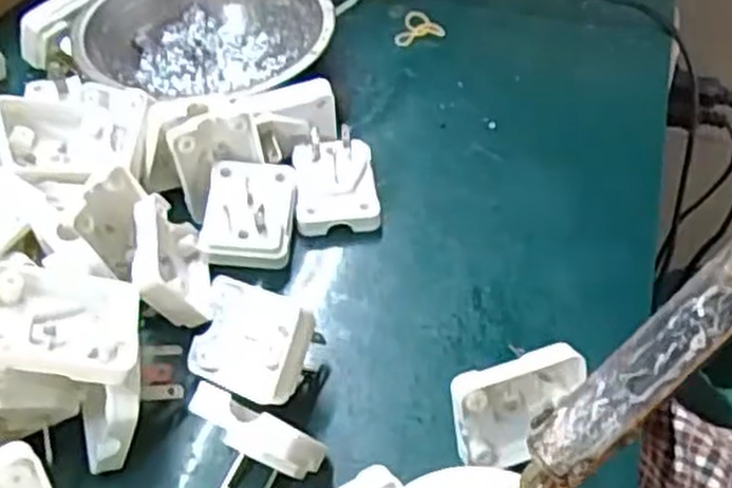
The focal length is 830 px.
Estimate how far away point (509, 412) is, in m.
0.282
